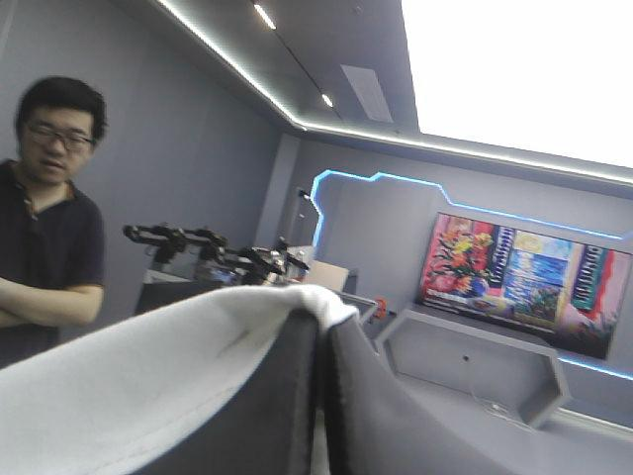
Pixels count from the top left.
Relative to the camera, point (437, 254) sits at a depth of 3.16 meters.
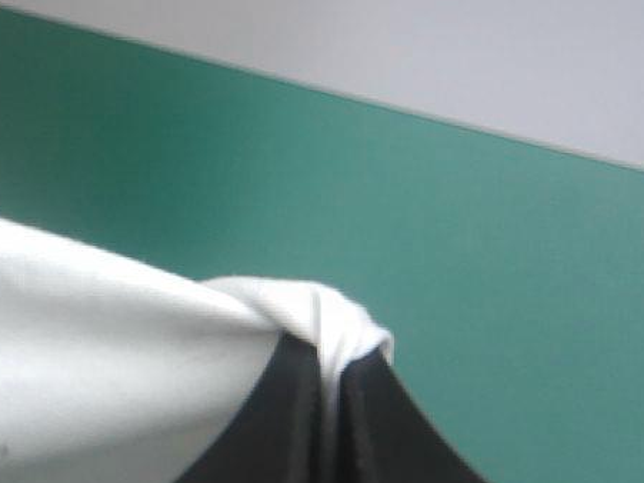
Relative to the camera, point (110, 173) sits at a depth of 0.63 meters.
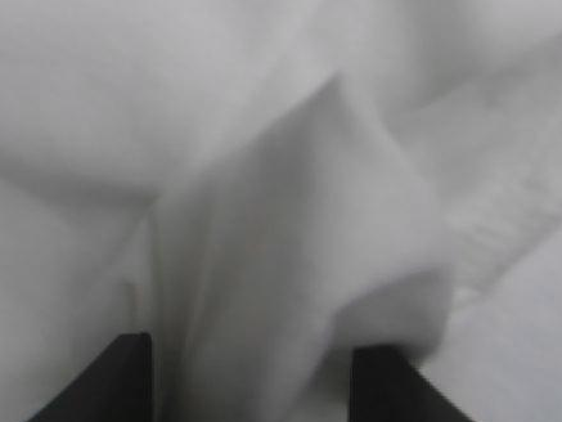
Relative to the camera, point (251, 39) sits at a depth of 0.12 meters.
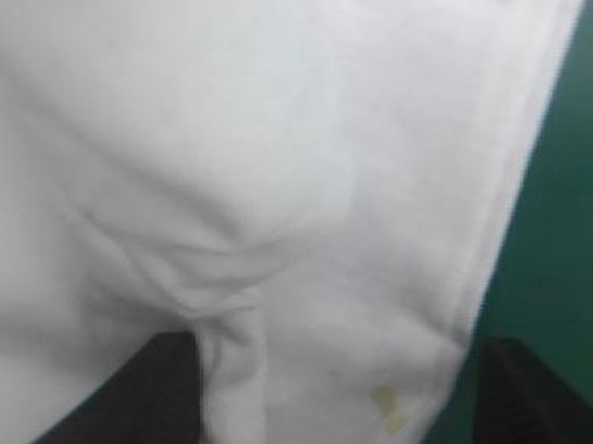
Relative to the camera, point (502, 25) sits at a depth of 0.11 meters.
